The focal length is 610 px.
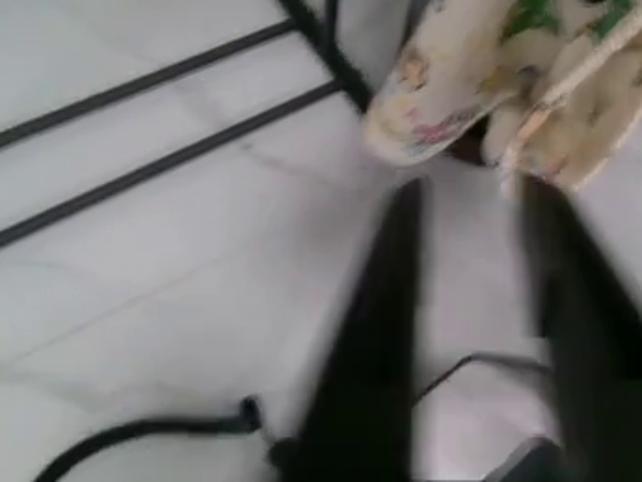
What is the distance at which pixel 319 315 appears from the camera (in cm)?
83.9

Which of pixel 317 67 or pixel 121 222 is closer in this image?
pixel 121 222

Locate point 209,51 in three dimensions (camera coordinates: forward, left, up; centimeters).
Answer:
(99.2, 17.4, 30.3)

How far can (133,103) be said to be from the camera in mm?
958

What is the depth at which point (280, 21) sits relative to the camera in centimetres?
104.3

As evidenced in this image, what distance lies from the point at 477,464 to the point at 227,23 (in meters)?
0.813

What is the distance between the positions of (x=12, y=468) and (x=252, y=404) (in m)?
0.300

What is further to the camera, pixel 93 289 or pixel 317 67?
pixel 317 67

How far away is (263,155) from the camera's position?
0.934 metres

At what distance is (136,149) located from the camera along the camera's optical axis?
3.050 ft

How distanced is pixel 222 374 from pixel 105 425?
14.0cm

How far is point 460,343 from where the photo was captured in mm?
832

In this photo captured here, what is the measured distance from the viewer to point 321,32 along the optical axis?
0.949 m

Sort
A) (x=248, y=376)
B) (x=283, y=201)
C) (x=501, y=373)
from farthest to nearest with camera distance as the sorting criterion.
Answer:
(x=283, y=201)
(x=248, y=376)
(x=501, y=373)

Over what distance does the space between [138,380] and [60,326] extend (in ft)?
0.399

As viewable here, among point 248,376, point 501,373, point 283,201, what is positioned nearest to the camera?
point 501,373

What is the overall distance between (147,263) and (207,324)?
0.119 meters

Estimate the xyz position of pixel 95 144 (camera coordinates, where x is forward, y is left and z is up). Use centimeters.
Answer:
(92.7, 31.7, 14.1)

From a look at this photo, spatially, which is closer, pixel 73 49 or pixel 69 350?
pixel 69 350

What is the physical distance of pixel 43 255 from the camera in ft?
2.810

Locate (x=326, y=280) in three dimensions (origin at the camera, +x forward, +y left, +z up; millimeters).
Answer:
(860, -11, -54)

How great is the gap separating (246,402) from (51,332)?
30.8 centimetres

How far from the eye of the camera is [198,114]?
957 mm
